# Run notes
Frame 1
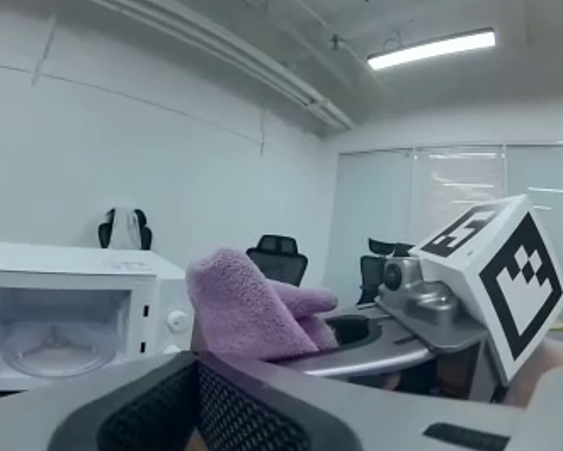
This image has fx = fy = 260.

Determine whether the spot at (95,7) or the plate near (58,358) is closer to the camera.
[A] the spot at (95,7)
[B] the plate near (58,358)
[B] the plate near (58,358)

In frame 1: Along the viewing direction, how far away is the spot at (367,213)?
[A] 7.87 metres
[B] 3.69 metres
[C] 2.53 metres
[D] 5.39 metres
[B] 3.69 metres

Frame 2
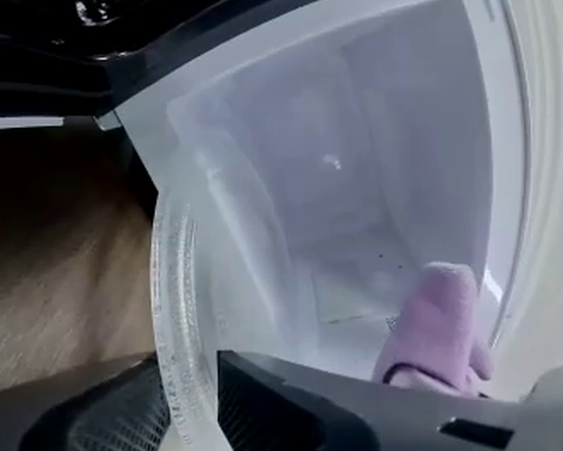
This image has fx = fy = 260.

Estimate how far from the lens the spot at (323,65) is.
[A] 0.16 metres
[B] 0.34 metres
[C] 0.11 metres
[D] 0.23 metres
[B] 0.34 metres

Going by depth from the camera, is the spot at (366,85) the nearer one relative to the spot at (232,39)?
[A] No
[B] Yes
[A] No

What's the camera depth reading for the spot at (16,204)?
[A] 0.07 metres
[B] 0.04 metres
[A] 0.07 metres

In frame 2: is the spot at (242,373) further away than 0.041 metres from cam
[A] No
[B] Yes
[B] Yes

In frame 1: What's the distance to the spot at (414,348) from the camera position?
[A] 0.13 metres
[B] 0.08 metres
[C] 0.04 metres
[A] 0.13 metres

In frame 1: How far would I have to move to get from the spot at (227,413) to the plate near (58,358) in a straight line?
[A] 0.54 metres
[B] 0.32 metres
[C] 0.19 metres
[A] 0.54 metres

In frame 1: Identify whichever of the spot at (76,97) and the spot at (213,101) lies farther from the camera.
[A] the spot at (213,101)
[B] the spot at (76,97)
[A] the spot at (213,101)

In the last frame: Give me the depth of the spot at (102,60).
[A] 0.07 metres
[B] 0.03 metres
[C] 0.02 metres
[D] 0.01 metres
[A] 0.07 metres

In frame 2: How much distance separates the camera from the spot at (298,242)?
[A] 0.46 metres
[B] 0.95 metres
[A] 0.46 metres

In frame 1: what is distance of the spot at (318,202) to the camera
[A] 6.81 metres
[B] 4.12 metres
[B] 4.12 metres

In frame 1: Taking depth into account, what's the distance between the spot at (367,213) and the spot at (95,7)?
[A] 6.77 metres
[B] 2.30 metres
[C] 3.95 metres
[C] 3.95 metres

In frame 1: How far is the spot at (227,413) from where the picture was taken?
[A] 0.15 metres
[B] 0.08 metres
[B] 0.08 metres

